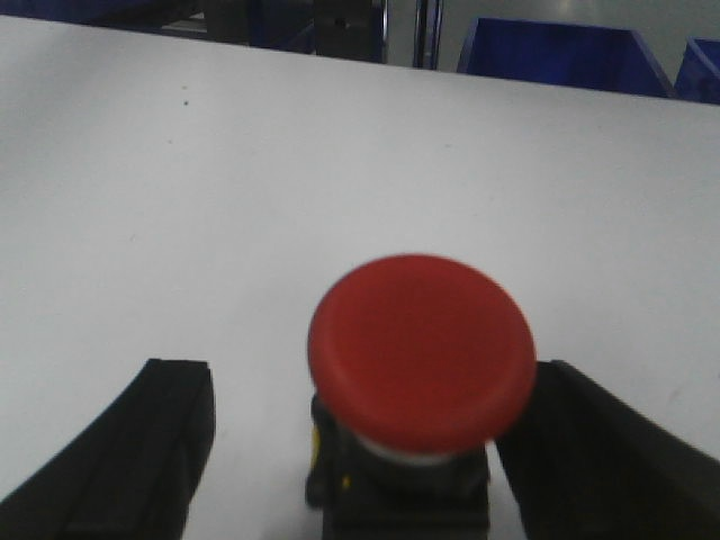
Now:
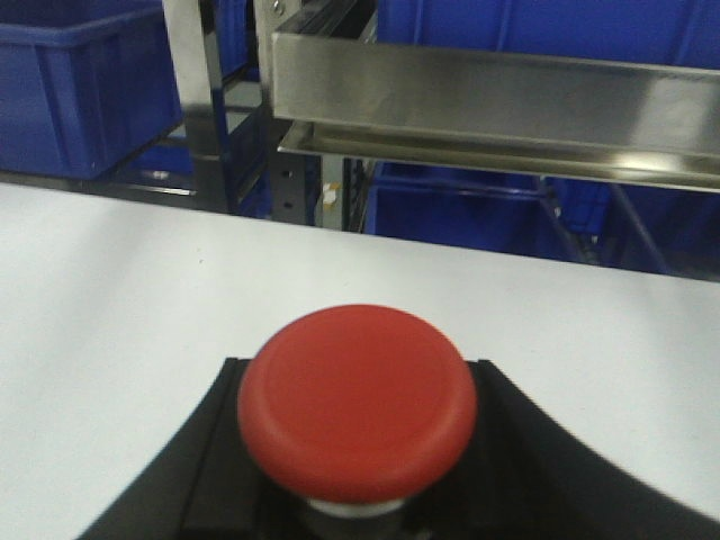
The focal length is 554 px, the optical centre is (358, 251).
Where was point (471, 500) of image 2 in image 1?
on the gripper
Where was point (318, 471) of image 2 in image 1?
moved
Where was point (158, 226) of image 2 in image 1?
[124, 57]
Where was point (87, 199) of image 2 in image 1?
[24, 24]
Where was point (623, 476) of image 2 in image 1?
on the gripper
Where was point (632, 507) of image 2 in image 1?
on the gripper
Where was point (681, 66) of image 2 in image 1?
out of view
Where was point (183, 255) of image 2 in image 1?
[158, 96]
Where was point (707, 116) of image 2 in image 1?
out of view
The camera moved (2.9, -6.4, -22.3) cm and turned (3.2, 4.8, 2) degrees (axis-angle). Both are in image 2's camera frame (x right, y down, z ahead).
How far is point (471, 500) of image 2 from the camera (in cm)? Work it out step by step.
In image 1: it moves with the camera, so can't triangulate
Depth by eye ≈ 9.7 cm
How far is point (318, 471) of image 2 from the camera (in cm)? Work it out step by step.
In image 1: it moved, so can't triangulate
Depth by eye ≈ 7.7 cm
